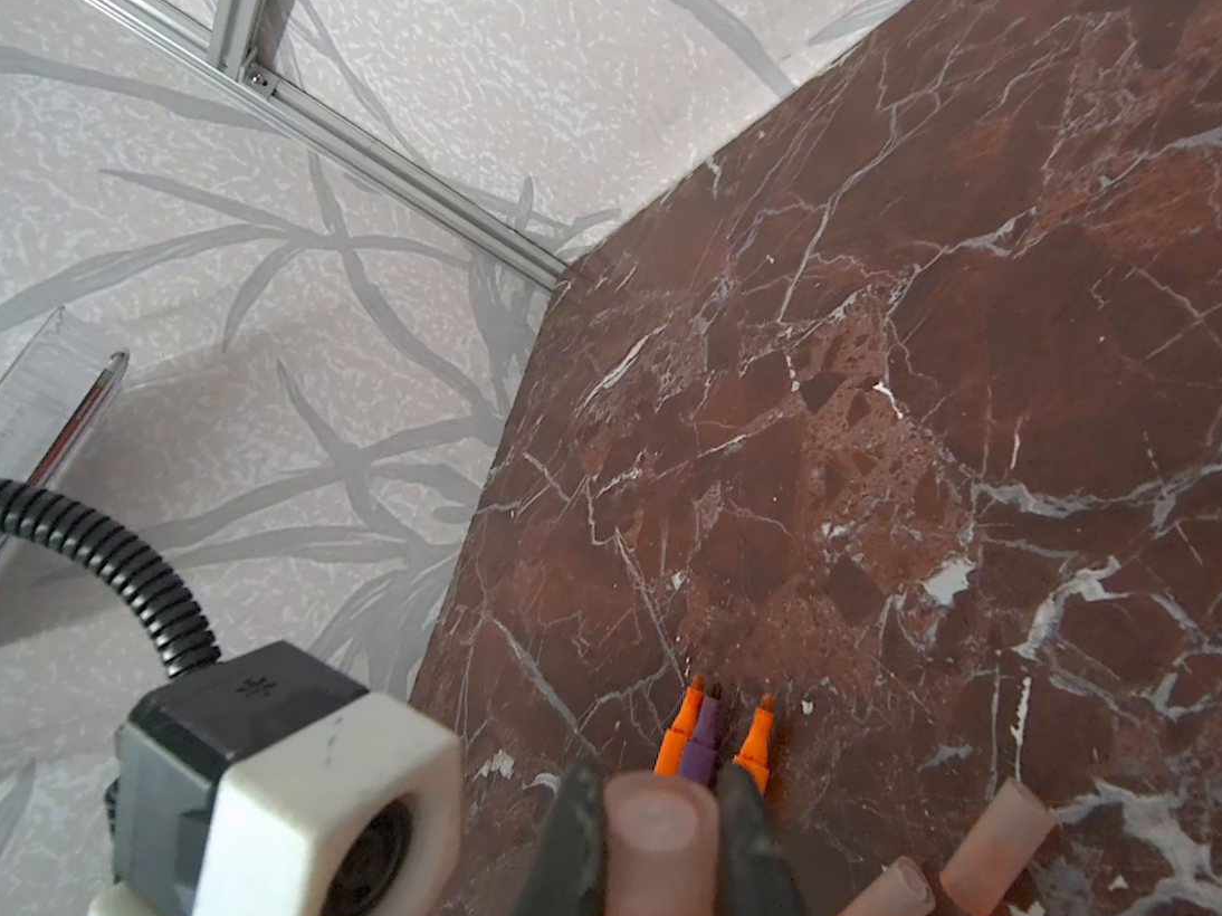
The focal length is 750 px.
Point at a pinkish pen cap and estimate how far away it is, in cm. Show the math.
Pixel: (1013, 824)
Endpoints: (957, 904), (1035, 796)
Apparent size = sqrt((1035 - 957)^2 + (904 - 796)^2) = 133 px
True size ≈ 3.8 cm
Depth = focal length * true size / apparent size = 750 * 3.8 / 133 = 21.4 cm
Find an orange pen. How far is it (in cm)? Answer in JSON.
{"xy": [693, 699], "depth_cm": 35.5}
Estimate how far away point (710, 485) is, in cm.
43.9
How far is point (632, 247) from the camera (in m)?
0.72
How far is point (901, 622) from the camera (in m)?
0.29
